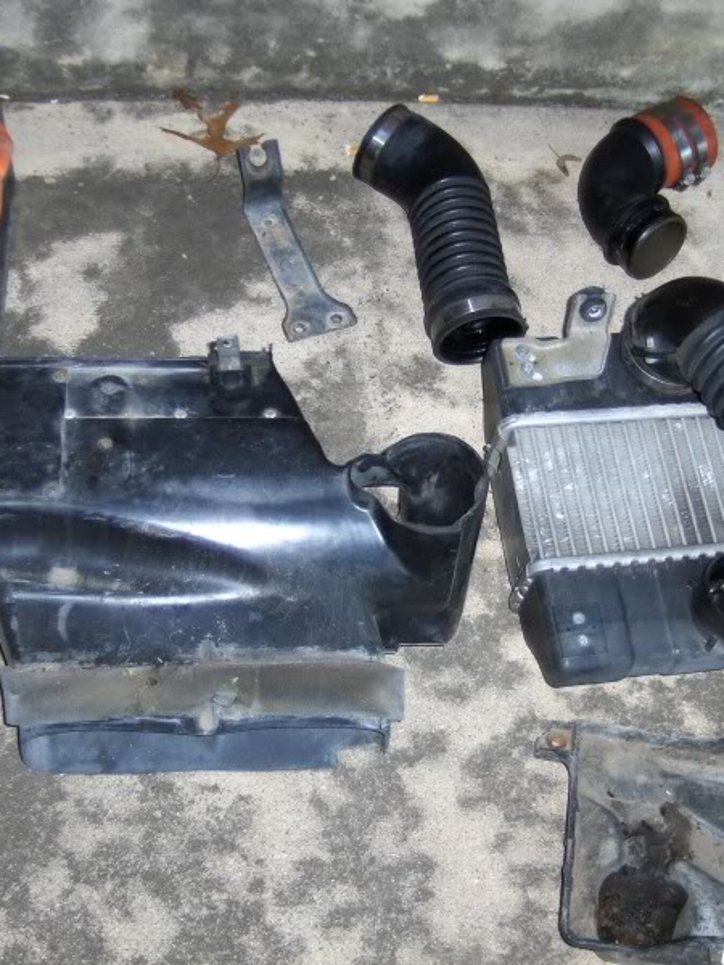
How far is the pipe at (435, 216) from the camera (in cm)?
128.3
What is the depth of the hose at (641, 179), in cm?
133.1
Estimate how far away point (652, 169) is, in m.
1.29
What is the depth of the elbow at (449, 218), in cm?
128.3
